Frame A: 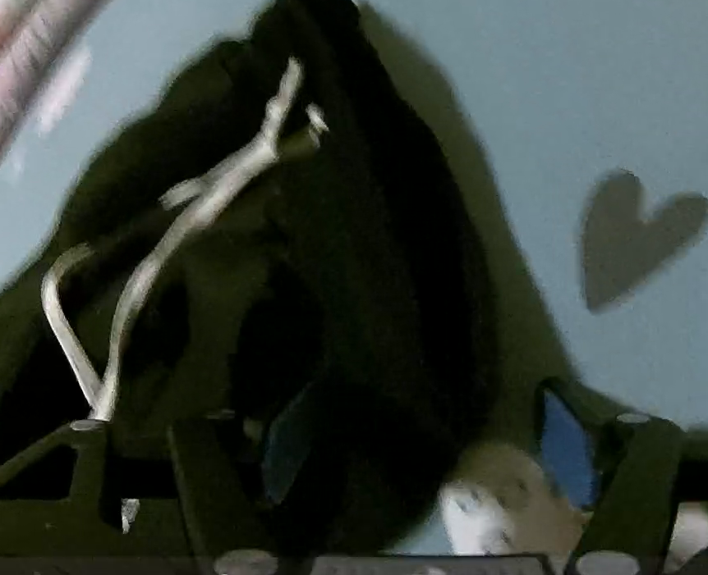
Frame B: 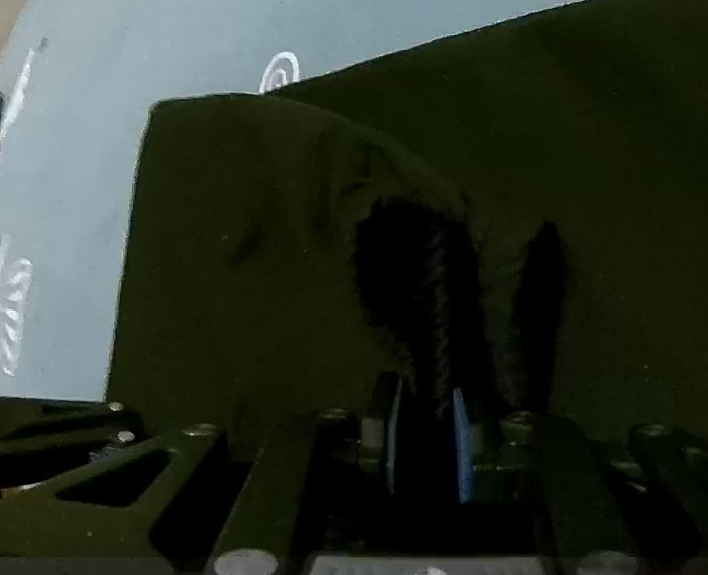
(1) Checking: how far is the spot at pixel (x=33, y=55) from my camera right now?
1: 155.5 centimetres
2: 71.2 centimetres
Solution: 2
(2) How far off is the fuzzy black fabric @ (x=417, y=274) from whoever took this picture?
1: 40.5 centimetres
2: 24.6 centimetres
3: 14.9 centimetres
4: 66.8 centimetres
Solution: 3
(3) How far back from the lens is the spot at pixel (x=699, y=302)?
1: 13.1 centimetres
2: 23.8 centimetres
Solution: 1
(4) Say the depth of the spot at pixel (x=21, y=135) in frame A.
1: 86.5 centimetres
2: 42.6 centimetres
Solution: 1
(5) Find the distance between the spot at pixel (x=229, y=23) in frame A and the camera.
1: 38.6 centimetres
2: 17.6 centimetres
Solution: 1
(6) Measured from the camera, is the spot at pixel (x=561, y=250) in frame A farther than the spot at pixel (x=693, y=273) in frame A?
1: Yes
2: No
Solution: 1
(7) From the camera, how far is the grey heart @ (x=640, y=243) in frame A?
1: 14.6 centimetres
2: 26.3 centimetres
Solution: 1
